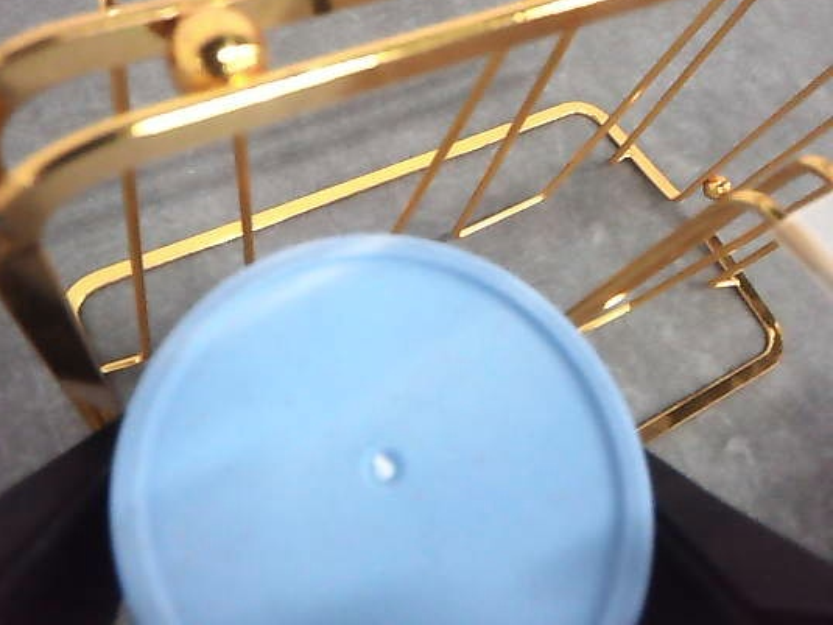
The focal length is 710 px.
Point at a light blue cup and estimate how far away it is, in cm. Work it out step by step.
Pixel: (374, 434)
Edge pixels: (122, 430), (632, 430)
Size in the image = 632 - 122 = 510 px
Actual size ≈ 5.9 cm
Distance = focal length * actual size / size in the image = 710 * 5.9 / 510 = 8.2 cm
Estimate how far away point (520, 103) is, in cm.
29.7
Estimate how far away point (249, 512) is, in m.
0.08
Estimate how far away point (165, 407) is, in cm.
8.0
